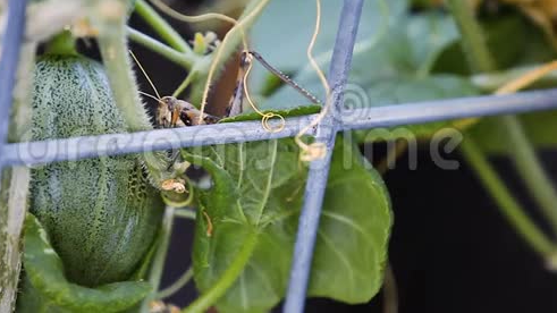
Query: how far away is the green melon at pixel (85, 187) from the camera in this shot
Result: 0.43 metres
